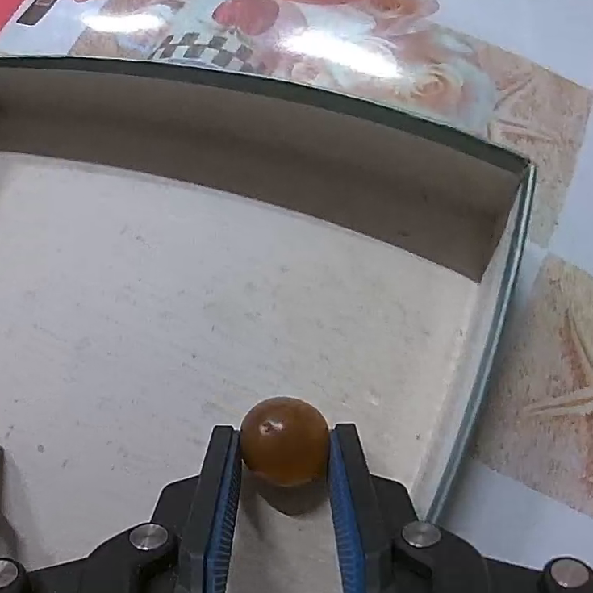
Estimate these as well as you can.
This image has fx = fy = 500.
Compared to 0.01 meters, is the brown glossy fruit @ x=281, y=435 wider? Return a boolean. True
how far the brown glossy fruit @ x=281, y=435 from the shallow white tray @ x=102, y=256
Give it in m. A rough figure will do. About 0.08 meters.
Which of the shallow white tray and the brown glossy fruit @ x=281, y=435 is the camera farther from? Farther: the shallow white tray
